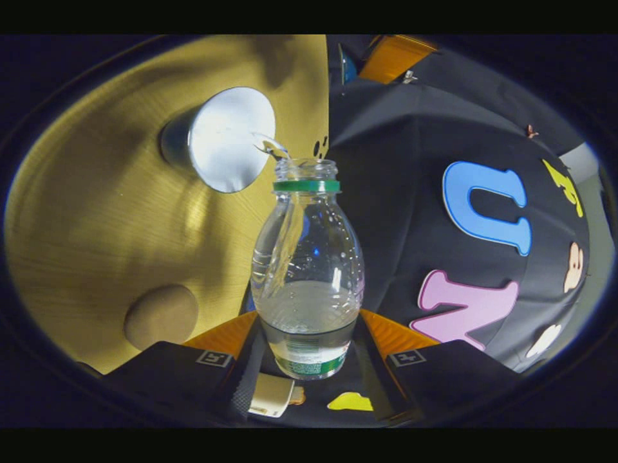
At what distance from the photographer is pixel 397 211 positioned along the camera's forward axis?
47.5 cm

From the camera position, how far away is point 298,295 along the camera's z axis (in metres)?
0.096

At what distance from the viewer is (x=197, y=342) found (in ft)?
0.256

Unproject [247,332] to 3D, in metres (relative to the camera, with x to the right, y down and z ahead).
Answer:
(-0.038, 0.070, 0.099)

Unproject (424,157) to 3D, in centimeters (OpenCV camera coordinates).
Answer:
(35.1, -26.7, 47.1)

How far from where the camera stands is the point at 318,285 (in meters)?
0.095

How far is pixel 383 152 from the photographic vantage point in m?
0.526

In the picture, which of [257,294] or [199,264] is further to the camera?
[199,264]

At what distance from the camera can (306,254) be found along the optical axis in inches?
3.74

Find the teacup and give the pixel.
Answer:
(221,139)

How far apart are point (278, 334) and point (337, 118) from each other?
28.33 inches

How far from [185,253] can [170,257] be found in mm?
19

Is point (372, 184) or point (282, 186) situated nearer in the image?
point (282, 186)

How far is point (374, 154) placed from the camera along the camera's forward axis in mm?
537

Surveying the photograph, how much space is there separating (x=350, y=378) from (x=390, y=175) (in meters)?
0.642

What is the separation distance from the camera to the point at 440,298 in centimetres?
36.1

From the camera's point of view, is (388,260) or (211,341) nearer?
(211,341)

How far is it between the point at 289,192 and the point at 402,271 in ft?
1.364
